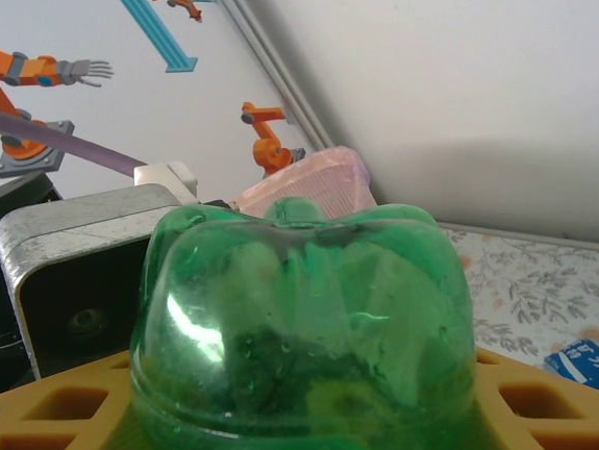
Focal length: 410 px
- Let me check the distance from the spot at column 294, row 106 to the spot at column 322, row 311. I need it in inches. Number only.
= 30.1
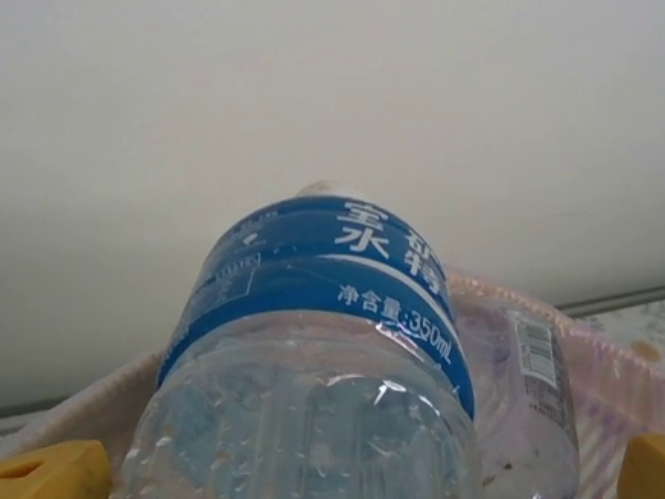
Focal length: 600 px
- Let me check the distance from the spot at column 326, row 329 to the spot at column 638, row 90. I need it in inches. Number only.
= 25.7
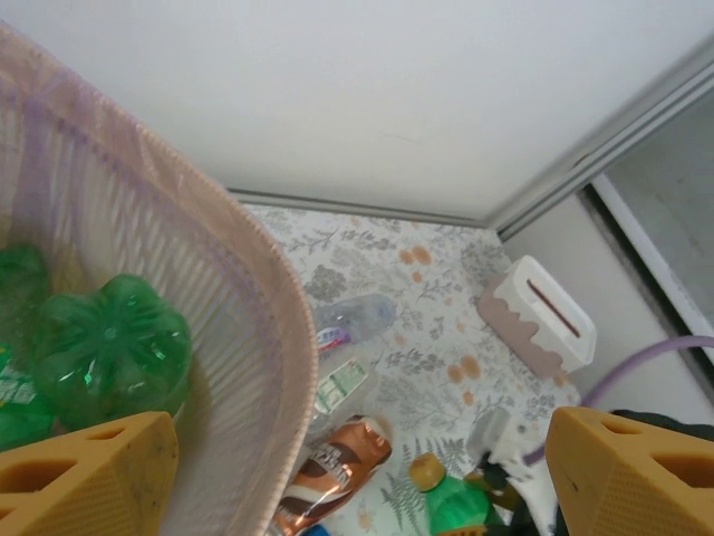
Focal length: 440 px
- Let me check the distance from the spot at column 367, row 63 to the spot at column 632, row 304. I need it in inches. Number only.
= 26.9
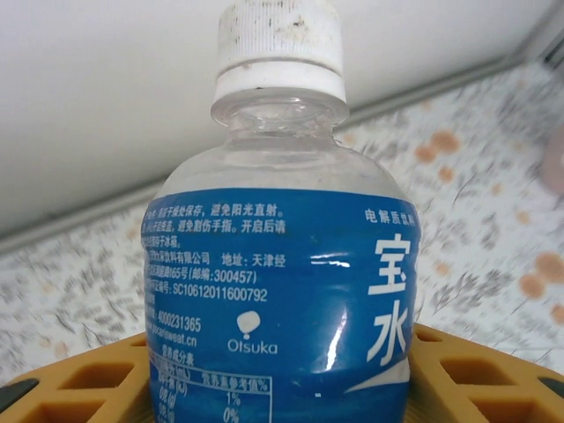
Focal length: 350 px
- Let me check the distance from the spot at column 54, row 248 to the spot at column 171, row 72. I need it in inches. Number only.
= 9.0
